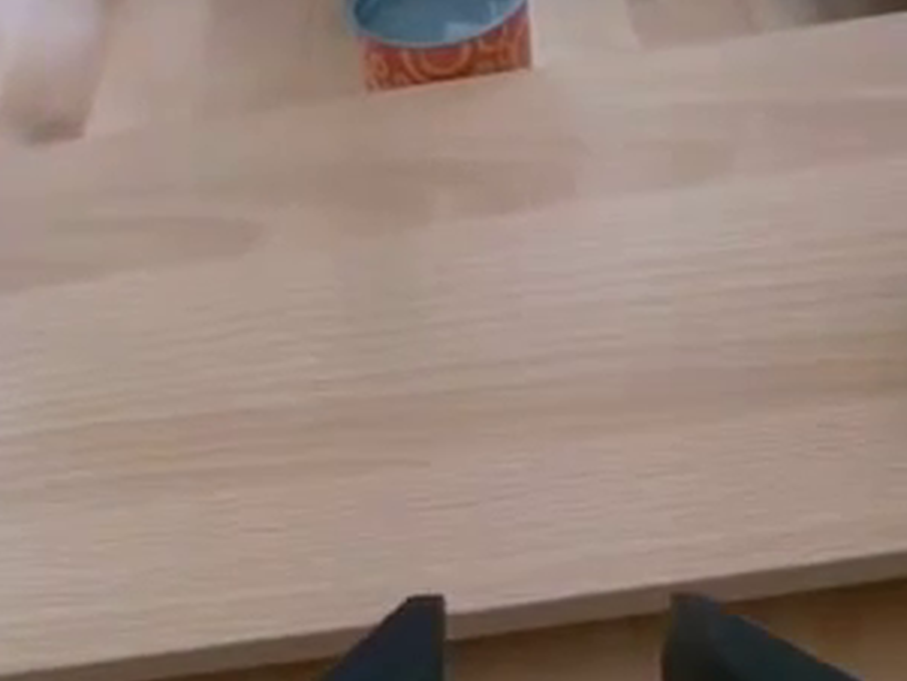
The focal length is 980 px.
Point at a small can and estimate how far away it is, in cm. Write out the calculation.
Position in the image: (441, 19)
Edges: (356, 26), (526, 0)
Apparent size = sqrt((526 - 356)**2 + (26 - 0)**2) = 172 px
Physical size ~ 5.9 cm
Depth = focal length * physical size / apparent size = 980 * 5.9 / 172 = 33.6 cm
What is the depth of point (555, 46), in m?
0.411
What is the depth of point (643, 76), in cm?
31.8
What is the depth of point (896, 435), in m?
0.228
